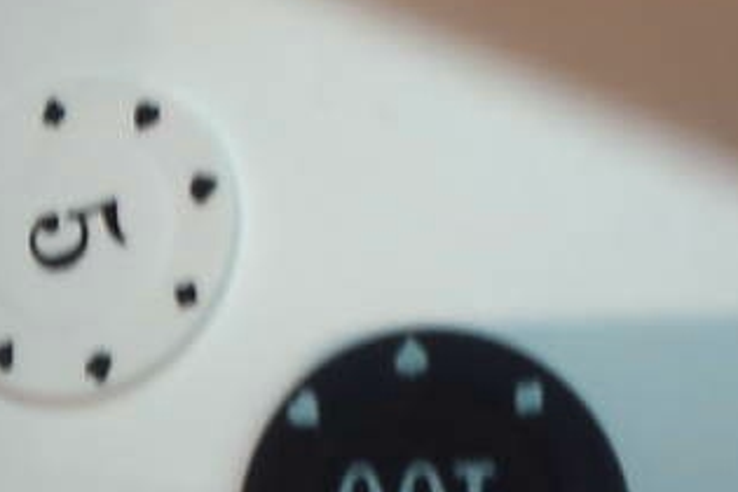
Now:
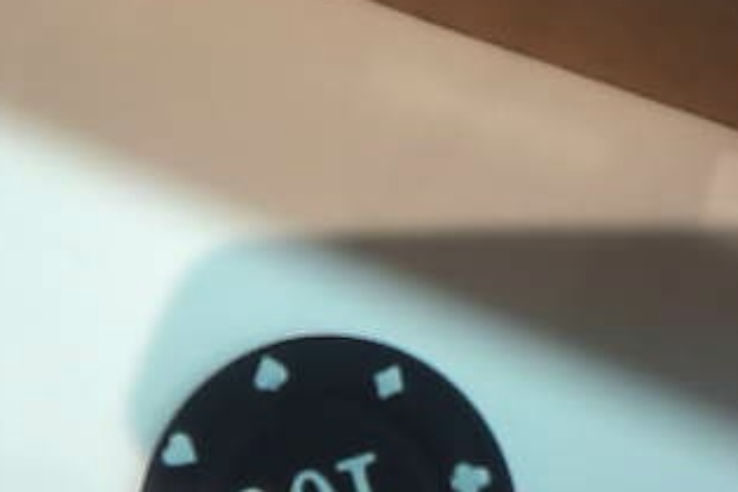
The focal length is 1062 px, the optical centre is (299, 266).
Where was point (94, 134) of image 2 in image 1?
[414, 3]
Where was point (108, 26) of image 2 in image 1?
out of view
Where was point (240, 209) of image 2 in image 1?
[563, 82]
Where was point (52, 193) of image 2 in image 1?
[367, 57]
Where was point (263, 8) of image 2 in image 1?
out of view
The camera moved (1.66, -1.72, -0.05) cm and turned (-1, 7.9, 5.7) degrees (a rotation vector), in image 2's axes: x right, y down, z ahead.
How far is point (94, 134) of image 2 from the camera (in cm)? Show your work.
Match in image 1: (414, 3)
Lens distortion: small
Without the rotation = (414, 3) rotated by (1, -7.9, -5.7) degrees = (240, -19)
Shift in y = -19 − 134 = -153 px
Pixels from centre = -19 − 266 = -285 px
Depth = (focal length × move down − pixels from centre × move ahead) / shift = (1062 × (-1.72) − (-285) × (-0.05)) / (-153) = (-1826.64 − 14.25) / (-153) = -1840.89 / (-153) = 12.0 cm
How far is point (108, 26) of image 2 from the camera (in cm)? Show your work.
Match in image 1: out of view, so can't triangulate
Estimated depth ≈ 12.4 cm
